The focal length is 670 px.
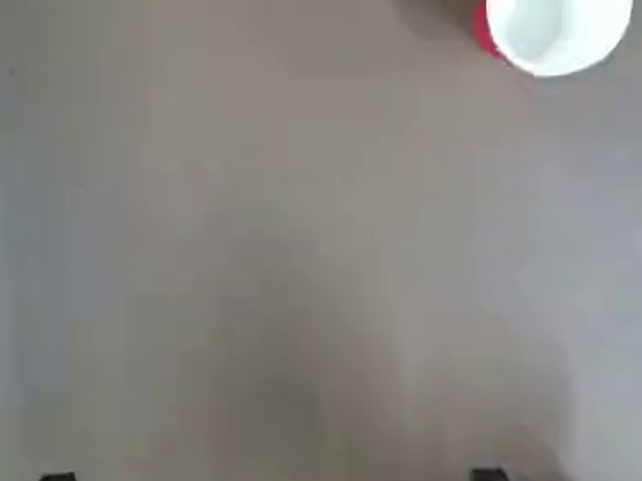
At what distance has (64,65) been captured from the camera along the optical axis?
0.442m

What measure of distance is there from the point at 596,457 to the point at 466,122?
0.273 meters

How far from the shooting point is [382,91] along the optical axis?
443 millimetres

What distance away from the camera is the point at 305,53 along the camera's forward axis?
0.438 meters

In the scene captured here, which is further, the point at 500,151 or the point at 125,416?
the point at 125,416

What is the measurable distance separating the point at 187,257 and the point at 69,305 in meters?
0.095

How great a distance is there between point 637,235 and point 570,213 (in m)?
0.050

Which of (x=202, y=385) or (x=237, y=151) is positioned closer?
(x=237, y=151)

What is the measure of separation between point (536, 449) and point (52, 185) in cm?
40.4

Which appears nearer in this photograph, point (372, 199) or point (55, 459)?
point (372, 199)

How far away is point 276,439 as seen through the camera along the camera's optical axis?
0.501 metres

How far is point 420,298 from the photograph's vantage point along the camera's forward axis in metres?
0.475

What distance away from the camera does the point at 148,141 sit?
1.484 ft

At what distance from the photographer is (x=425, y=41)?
43.6 centimetres

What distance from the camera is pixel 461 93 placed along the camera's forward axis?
0.443 m

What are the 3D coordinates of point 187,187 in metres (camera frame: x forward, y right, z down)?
(0.459, -0.092, -0.037)

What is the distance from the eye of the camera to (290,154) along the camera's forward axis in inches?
17.84

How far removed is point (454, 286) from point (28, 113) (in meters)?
0.319

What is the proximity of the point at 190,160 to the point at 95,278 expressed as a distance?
0.112m

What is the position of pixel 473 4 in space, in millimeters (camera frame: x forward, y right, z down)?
(430, 99, -154)

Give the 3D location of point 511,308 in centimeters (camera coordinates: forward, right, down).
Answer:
(47.5, 13.6, 4.9)
